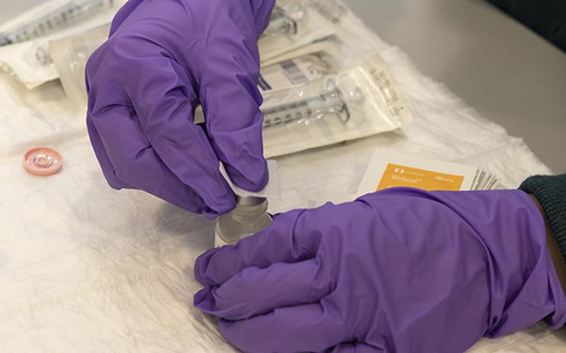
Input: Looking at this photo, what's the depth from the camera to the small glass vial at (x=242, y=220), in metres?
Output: It's roughly 0.472 m from the lens.
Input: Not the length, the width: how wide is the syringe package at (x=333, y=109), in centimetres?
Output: Around 3.6 cm, I'd say.
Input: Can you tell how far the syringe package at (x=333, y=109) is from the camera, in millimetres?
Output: The camera is 570 mm from the syringe package at (x=333, y=109).
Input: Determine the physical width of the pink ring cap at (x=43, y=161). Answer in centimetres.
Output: Close to 2.0 cm.
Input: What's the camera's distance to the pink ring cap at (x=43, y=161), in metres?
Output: About 0.529 m from the camera.
